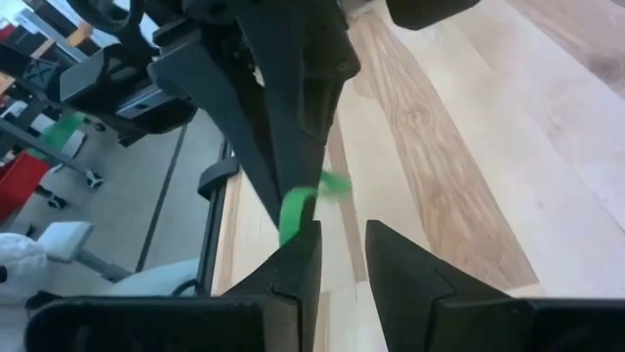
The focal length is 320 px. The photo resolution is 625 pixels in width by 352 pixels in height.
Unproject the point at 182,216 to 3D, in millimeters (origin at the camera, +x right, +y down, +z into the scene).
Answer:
(-776, 220, 1859)

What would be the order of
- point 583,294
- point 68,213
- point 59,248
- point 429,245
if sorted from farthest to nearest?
point 68,213
point 59,248
point 429,245
point 583,294

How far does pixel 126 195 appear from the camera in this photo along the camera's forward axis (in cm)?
242.3

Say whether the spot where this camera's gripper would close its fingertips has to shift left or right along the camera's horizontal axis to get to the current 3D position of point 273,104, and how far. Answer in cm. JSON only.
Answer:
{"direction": "left", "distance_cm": 2.5}

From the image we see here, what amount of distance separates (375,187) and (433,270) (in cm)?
17.6

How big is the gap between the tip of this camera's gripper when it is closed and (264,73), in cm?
6.3

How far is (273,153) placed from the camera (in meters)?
0.12

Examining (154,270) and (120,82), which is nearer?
(120,82)

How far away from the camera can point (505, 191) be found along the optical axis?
0.19 metres

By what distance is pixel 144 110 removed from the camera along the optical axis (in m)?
0.16

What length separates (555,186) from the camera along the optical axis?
180 mm

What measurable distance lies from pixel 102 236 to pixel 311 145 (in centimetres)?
264.7

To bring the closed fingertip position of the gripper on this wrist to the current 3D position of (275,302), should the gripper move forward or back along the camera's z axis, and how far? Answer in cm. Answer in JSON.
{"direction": "back", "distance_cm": 7.1}

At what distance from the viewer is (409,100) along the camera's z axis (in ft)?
0.91

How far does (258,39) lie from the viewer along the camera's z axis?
0.359 ft

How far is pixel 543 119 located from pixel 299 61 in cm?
18.1

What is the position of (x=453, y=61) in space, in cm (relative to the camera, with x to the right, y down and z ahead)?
(12.2, -10.3, 27.8)

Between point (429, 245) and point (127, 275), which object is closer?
point (429, 245)

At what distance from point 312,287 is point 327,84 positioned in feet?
0.31

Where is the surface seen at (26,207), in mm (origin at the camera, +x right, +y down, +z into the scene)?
(-3058, 307, 3350)

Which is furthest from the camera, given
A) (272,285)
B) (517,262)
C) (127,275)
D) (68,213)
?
(68,213)

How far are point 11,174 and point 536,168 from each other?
11.269 feet

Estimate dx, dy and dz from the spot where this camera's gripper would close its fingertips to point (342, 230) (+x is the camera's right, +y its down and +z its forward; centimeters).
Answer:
(1.0, 2.0, 12.9)

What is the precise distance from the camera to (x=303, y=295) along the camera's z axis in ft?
0.20

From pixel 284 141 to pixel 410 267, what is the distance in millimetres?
65

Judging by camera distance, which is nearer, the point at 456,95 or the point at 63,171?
the point at 456,95

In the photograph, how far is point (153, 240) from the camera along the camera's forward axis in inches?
73.68
